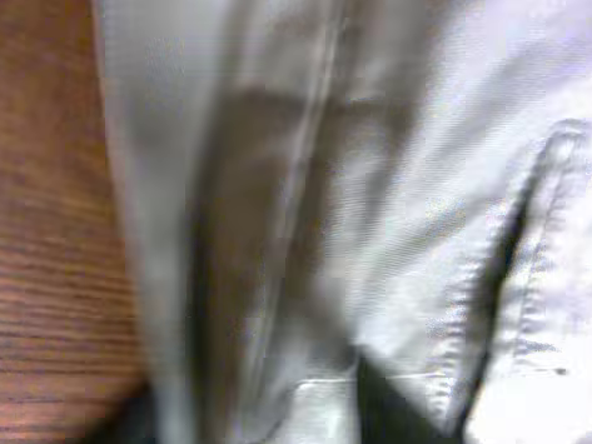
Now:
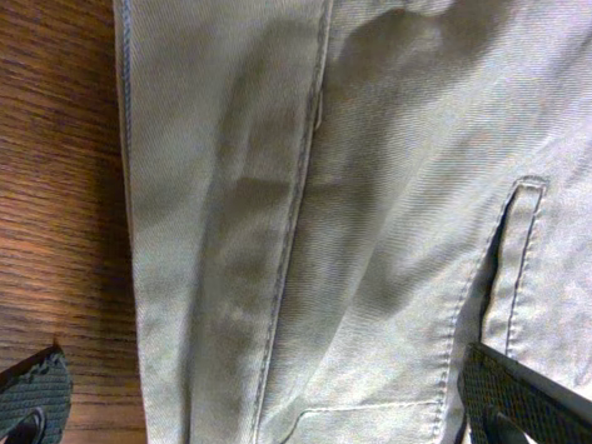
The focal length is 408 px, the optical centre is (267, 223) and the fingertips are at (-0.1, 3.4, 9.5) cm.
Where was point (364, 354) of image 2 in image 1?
[372, 319]
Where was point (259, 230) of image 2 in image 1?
[268, 160]
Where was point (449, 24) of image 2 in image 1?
out of view
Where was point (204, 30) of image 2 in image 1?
out of view
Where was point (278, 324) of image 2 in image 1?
[287, 280]
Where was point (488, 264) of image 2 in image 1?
[512, 222]
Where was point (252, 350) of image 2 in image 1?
[255, 312]
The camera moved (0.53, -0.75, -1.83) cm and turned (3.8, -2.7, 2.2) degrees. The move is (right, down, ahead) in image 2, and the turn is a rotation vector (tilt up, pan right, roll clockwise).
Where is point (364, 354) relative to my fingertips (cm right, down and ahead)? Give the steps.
In image 1: (372, 319)
Lens distortion: small
Corrected for the turn = (372, 319) rotated by (-3.8, 2.7, -2.2) degrees = (399, 345)
Shift in x = 399 − 364 = 35 px
Pixels from centre = 399 − 267 = 132 px
Depth = (focal length × move right − pixels from centre × move ahead) ÷ shift = (408 × 0.53 − 132 × (-1.83)) ÷ 35 = (216.24 − (-241.56)) ÷ 35 = 457.8 ÷ 35 = 13.1 cm
Right of the camera = (x − centre x) × depth ÷ focal length = (364 − 267) × 13.1 ÷ 408 = 3.1 cm
Down from the camera = (y − centre y) × depth ÷ focal length = (354 − 223) × 13.1 ÷ 408 = 4.2 cm
From the fingertips = (right, down, depth) − fingertips = (3.1, 4.2, 13.1) − (-0.1, 3.4, 9.5) = (3.2, 0.8, 3.6) cm
Between the fingers? no
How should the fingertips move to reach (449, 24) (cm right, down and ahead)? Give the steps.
In image 1: out of view, so can't triangulate
Estimated depth ≈ 10.7 cm
Right of the camera ≈ 4.9 cm
Down from the camera ≈ -5.3 cm
From the fingertips = (right, down, depth) − fingertips = (4.9, -5.3, 10.7) − (-0.1, 3.4, 9.5) = (5.0, -8.7, 1.2) cm
Between the fingers? no
